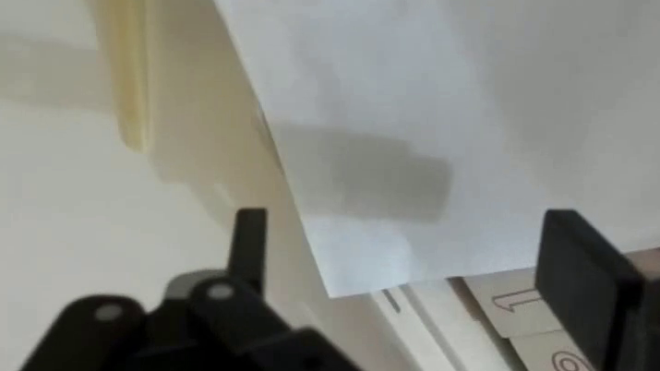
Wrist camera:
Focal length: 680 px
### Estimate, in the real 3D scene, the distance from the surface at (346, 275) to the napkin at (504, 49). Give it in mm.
81 mm

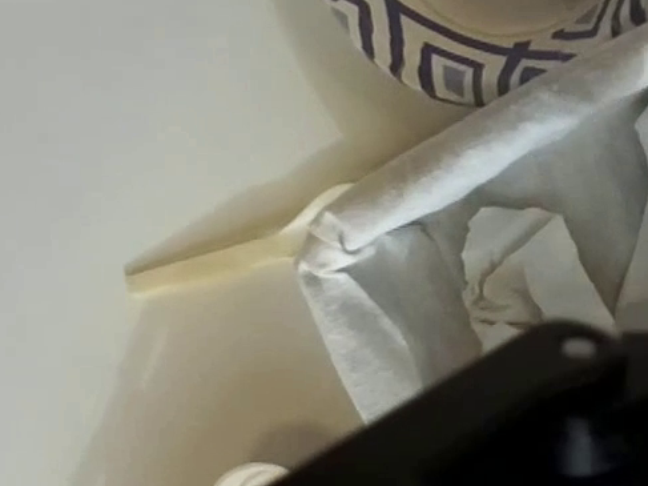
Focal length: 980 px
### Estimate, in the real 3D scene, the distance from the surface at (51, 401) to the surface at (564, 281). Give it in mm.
287 mm

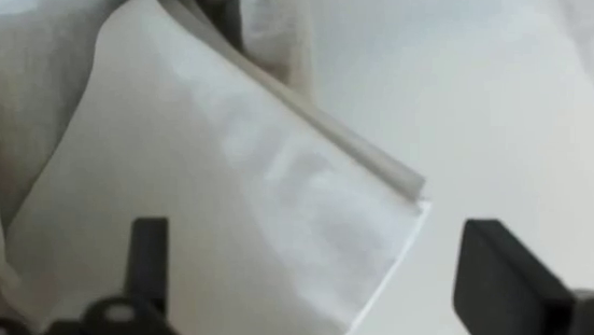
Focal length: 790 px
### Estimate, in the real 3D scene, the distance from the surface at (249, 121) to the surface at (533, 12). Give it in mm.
137 mm

